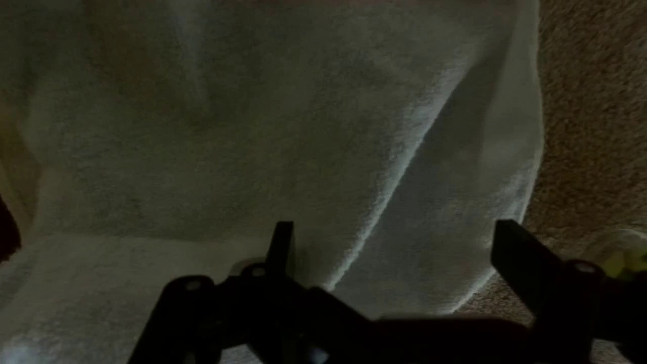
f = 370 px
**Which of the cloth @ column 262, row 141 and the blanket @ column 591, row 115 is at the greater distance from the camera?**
The blanket

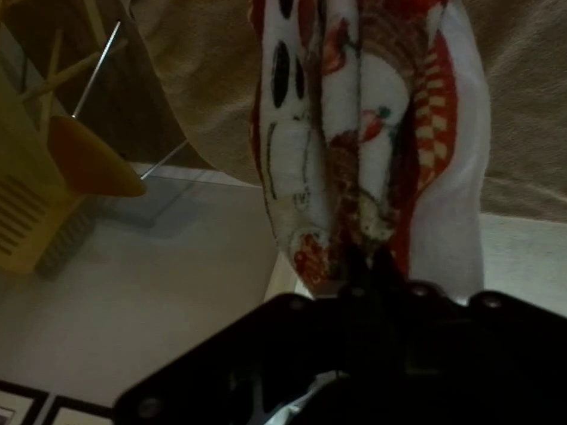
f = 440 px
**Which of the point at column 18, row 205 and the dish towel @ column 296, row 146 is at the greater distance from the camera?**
The point at column 18, row 205

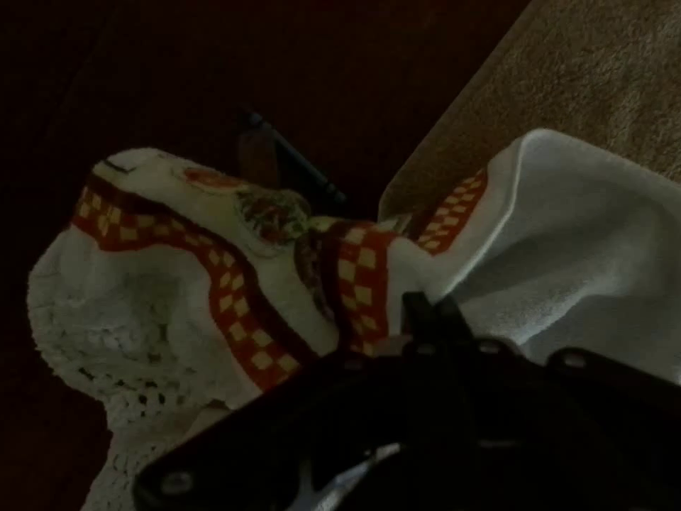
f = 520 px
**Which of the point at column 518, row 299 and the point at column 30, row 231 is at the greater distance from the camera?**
The point at column 30, row 231

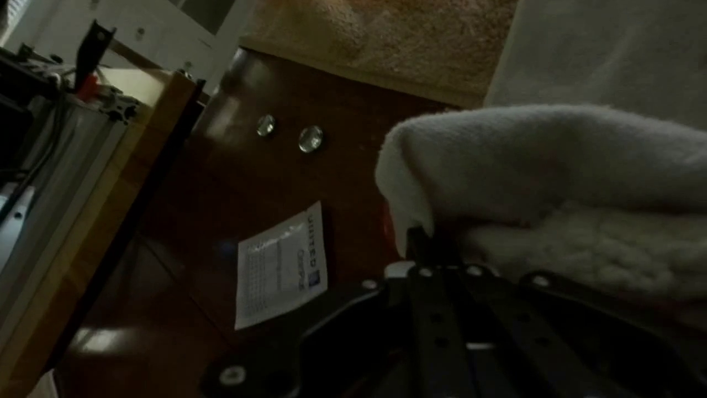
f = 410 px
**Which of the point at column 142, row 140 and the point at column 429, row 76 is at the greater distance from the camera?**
The point at column 142, row 140

